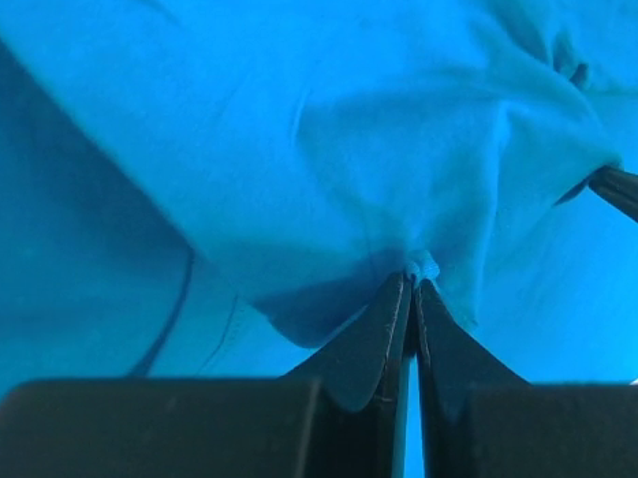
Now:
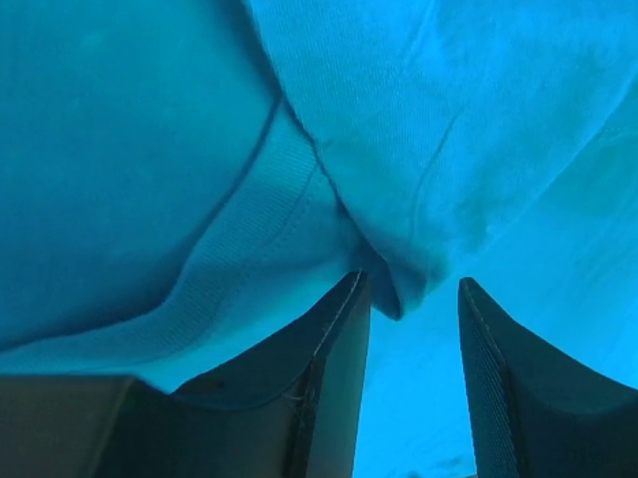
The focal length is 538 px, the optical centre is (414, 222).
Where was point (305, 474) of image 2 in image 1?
on the gripper
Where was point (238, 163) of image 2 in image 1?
[166, 314]
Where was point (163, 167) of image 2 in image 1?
[101, 336]
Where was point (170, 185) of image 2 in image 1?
[110, 347]
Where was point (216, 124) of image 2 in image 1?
[139, 293]
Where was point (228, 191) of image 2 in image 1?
[163, 337]
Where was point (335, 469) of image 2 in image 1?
on the gripper
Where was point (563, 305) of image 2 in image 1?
[514, 334]
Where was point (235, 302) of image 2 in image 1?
hidden
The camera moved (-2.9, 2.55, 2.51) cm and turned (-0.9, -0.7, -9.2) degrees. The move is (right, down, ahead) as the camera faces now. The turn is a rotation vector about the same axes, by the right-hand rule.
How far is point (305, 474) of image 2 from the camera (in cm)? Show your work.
Same point in image 1: it moves with the camera, so can't triangulate
Estimated depth ≈ 6.6 cm
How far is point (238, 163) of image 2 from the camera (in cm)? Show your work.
Same point in image 1: (166, 314)
Lens distortion: small
With the camera's turn undone = (166, 314) rotated by (0.9, 0.7, 9.2) degrees = (164, 265)
Shift in y = 265 − 163 = 102 px
Pixels from centre = 265 − 222 = 43 px
Depth = (focal length × move down − pixels from centre × move ahead) / shift = (538 × 2.55 − 43 × 2.51) / 102 = (1371.9 − 107.93) / 102 = 1263.97 / 102 = 12.4 cm
